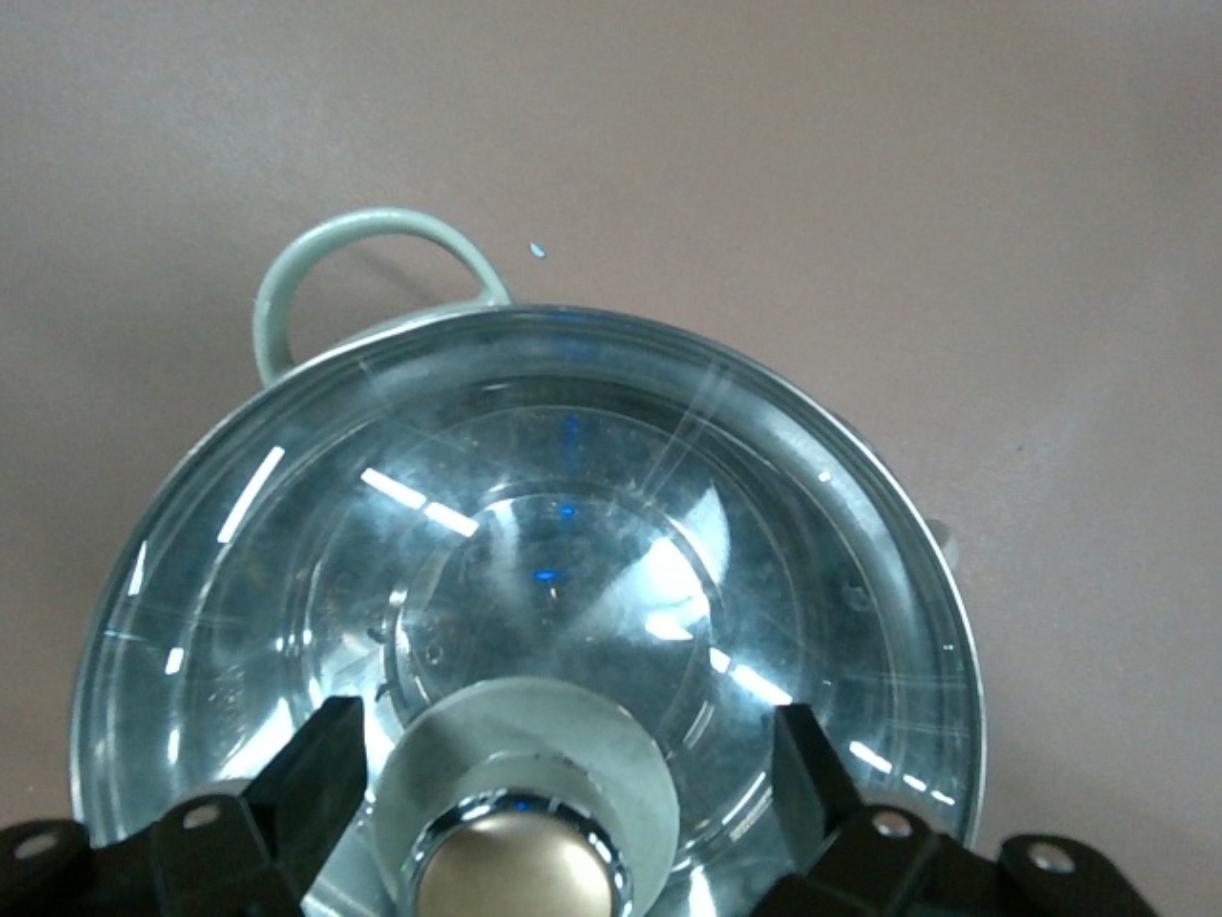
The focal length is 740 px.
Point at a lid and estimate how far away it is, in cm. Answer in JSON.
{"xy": [583, 497], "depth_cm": 30.1}
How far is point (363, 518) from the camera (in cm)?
25.3
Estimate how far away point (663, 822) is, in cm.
16.7
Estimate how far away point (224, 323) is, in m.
0.318
